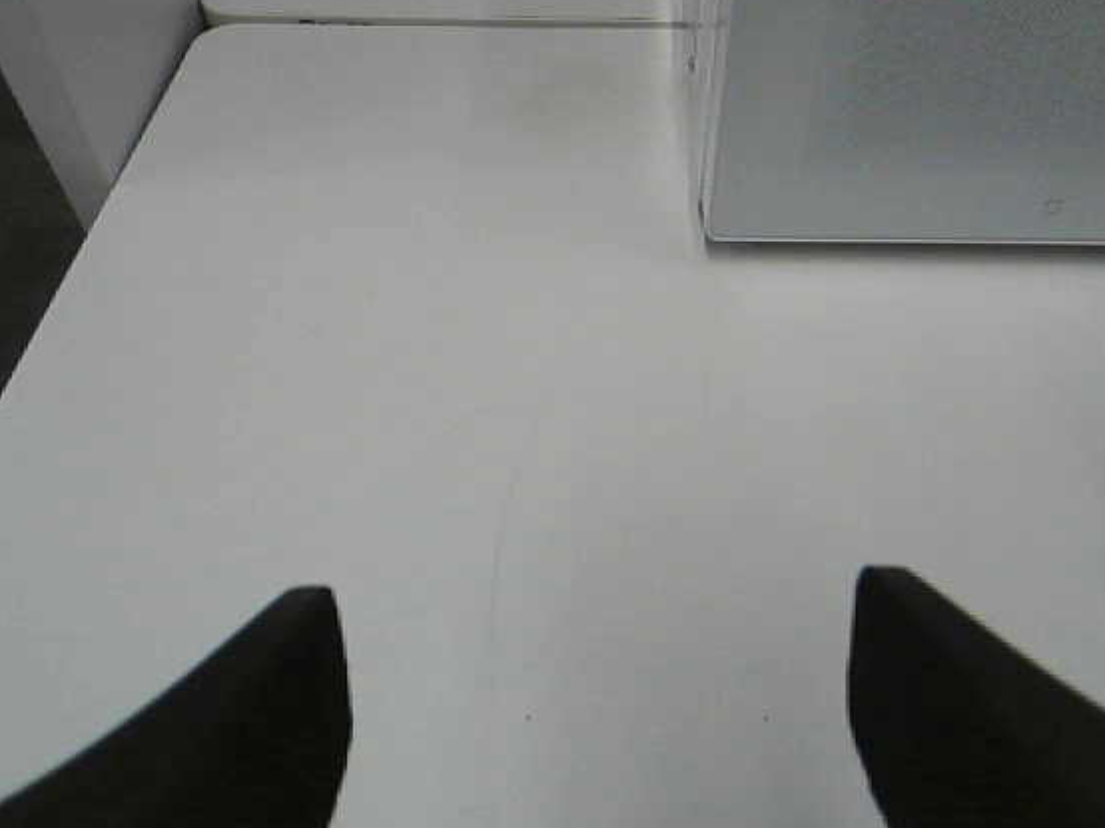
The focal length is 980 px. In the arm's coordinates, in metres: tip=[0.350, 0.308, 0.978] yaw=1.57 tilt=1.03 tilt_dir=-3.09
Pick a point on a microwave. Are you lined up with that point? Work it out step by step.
Microwave: at (962, 108)
Spot straight below the gripper: below the image
Offset right in the image: about 0.157 m
Offset up in the image: about 0.345 m
Image right, in the arm's axes = (cos(yaw), sin(yaw)) = (cos(1.57), sin(1.57)) = (0.001, 1.000)
Image up, in the arm's axes = (-sin(yaw), cos(yaw)) = (-1.000, 0.001)
Move = offset right * image right + offset up * image up = 0.157 * (0.001, 1.000) + 0.345 * (-1.000, 0.001) = (-0.345, 0.157) m
Goal = tip + move = (0.350, 0.308) + (-0.345, 0.157) = (0.005, 0.465) m
Length of the move = sqrt((-0.345)^2 + 0.157^2) = 0.379 m
Lined up (within 0.02 m)? 0.379 >= 0.02, so no
